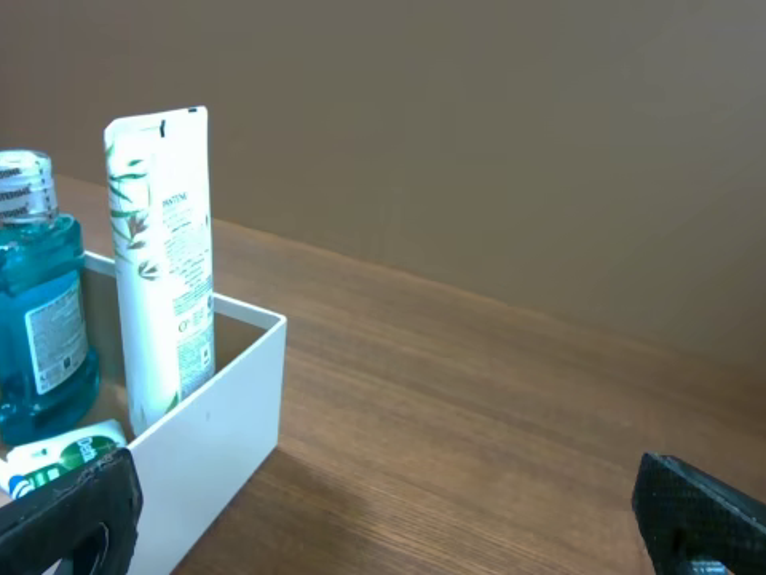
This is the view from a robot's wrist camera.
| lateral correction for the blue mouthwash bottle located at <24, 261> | left |
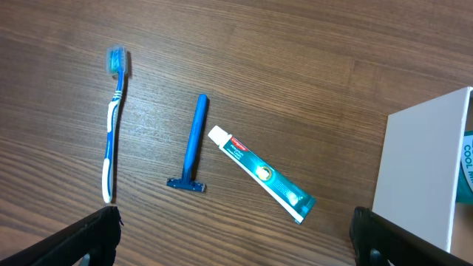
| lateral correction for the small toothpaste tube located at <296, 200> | right |
